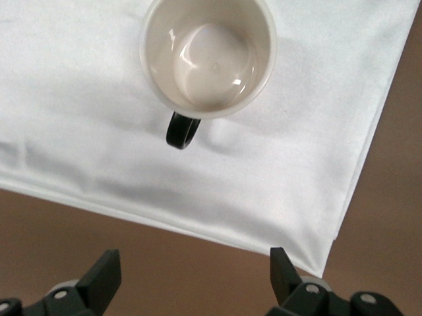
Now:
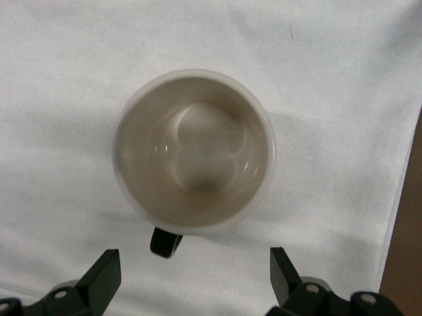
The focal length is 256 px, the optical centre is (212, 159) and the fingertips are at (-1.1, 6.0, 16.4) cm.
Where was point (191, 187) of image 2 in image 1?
[198, 101]
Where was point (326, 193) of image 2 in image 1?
[316, 111]
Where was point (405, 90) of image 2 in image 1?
[396, 15]
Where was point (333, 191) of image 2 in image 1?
[322, 110]
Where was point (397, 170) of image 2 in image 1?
[379, 90]
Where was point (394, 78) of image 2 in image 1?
[388, 4]
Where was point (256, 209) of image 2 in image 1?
[255, 123]
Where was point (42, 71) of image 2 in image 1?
out of view
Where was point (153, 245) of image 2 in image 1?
[169, 135]
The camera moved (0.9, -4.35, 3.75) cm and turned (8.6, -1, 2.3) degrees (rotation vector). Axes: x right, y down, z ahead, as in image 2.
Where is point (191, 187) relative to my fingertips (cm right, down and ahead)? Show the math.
In image 1: (198, 101)
Lens distortion: small
Without the rotation = (198, 101) rotated by (-8.6, 1, -2.3) degrees = (201, 141)
Shift in y = 141 - 187 = -46 px
Pixels from centre = 141 - 159 = -18 px
Depth = (focal length · move down - pixels from centre · move ahead) / shift = (256 · (-4.35) - (-18) · 3.75) / (-46) = (-1113.6 - (-67.5)) / (-46) = -1046.1 / (-46) = 22.7 cm
Right of the camera = (x - centre x) · depth / focal length = (191 - 212) · 22.7 / 256 = -1.9 cm
Down from the camera = (y - centre y) · depth / focal length = (187 - 159) · 22.7 / 256 = 2.5 cm
From the fingertips = (right, down, depth) - fingertips = (-1.9, 2.5, 22.7) - (-1.1, 6.0, 16.4) = (-0.8, -3.5, 6.3) cm
Would the fingertips close on that exact spot? no
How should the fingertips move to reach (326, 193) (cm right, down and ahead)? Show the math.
In image 1: (316, 111)
Lens distortion: small
Without the rotation = (316, 111) rotated by (-8.6, 1, -2.3) degrees = (318, 146)
Shift in y = 146 - 193 = -47 px
Pixels from centre = 146 - 159 = -13 px
Depth = (focal length · move down - pixels from centre · move ahead) / shift = (256 · (-4.35) - (-13) · 3.75) / (-47) = (-1113.6 - (-48.75)) / (-47) = -1064.85 / (-47) = 22.7 cm
Right of the camera = (x - centre x) · depth / focal length = (326 - 212) · 22.7 / 256 = 10.1 cm
Down from the camera = (y - centre y) · depth / focal length = (193 - 159) · 22.7 / 256 = 3.0 cm
From the fingertips = (right, down, depth) - fingertips = (10.1, 3.0, 22.7) - (-1.1, 6.0, 16.4) = (11.2, -3.0, 6.3) cm
Would the fingertips close on that exact spot? no
